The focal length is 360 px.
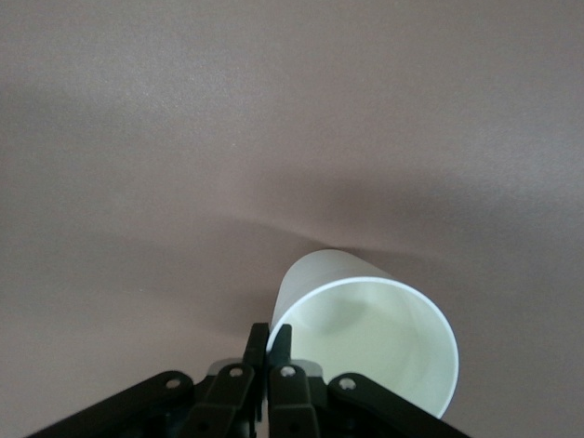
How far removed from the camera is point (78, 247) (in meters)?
0.228

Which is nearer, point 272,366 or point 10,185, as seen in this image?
point 272,366

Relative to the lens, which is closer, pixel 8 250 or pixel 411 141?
pixel 411 141

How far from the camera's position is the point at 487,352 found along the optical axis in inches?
9.10

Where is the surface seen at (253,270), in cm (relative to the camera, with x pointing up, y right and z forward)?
(-3.2, -2.4, 22.6)

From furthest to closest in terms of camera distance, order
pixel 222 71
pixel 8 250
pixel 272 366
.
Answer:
1. pixel 8 250
2. pixel 222 71
3. pixel 272 366

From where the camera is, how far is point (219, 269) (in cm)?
22.7

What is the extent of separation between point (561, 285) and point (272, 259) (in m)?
0.180

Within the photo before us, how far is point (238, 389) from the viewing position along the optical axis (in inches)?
4.37

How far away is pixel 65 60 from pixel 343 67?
159 mm

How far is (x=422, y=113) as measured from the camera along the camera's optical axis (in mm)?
204

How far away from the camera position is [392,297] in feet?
0.681

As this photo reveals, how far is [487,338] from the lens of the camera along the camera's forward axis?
22.9 cm

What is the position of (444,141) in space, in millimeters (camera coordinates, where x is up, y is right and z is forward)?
(44, 88, 207)

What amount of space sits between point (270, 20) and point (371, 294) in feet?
0.552

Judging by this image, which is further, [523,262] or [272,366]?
[523,262]

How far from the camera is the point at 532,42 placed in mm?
195

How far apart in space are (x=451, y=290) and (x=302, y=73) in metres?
0.159

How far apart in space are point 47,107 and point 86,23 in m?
0.053

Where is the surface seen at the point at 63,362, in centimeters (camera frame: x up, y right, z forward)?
(-9.8, -15.7, 24.5)

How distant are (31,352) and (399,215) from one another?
262 mm

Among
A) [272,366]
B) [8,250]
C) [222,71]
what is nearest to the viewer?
[272,366]

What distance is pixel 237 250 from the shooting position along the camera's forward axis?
0.224m
